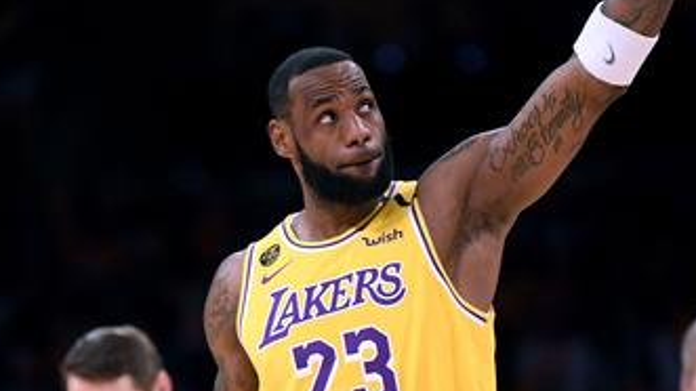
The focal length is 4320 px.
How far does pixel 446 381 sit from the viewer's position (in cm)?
925

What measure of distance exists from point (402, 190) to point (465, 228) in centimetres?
36

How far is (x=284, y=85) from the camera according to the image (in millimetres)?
9735

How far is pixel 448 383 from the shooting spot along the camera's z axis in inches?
364

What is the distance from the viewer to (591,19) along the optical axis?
29.6 ft

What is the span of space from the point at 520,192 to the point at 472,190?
166 millimetres

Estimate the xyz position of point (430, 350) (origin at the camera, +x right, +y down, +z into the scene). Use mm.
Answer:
(175, 330, 9233)

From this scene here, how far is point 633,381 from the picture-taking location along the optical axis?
22.9m

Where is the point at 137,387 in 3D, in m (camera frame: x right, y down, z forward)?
(-0.59, 0.54, 12.15)

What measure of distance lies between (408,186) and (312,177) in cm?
23

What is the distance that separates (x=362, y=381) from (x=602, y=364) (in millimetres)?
14440

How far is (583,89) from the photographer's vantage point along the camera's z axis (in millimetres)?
9071

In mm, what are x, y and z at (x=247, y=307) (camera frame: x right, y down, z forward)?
(-229, 256, 9819)

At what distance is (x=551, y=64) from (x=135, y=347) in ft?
40.2

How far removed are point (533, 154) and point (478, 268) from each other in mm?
317

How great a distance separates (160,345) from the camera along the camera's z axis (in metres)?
26.0

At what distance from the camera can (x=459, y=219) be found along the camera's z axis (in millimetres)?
9383

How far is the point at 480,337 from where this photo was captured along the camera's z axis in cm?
936
